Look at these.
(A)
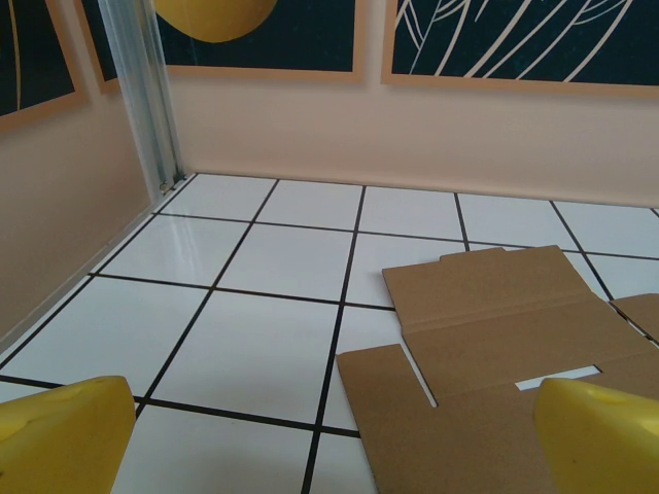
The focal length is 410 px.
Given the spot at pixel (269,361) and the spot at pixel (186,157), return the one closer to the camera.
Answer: The spot at pixel (269,361).
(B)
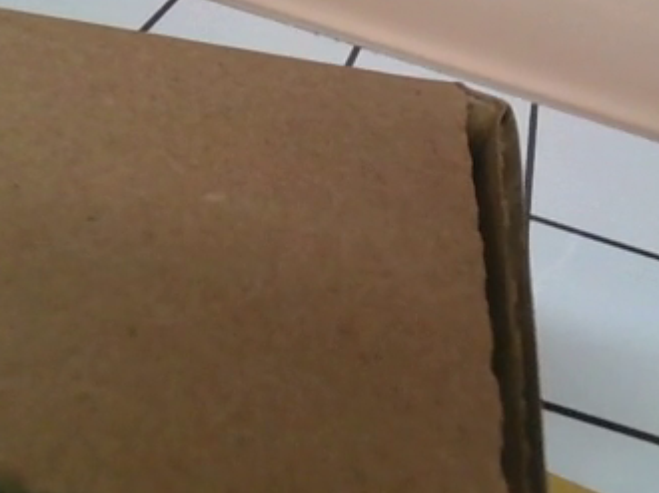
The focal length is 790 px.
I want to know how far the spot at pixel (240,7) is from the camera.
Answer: Approximately 43.8 centimetres.
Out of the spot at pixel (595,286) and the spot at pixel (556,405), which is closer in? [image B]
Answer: The spot at pixel (556,405).
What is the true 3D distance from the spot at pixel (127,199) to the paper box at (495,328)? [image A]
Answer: Approximately 39.6 centimetres.
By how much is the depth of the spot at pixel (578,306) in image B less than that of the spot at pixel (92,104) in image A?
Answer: 9.6 centimetres.
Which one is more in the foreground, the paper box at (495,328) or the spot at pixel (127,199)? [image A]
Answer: The paper box at (495,328).
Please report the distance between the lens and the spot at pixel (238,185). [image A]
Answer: Approximately 46.0 centimetres.
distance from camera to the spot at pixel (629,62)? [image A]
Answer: Approximately 39.0 centimetres.
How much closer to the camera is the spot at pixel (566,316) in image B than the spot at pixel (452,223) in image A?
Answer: 8.9 centimetres.
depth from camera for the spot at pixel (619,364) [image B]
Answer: Approximately 29.0 centimetres.
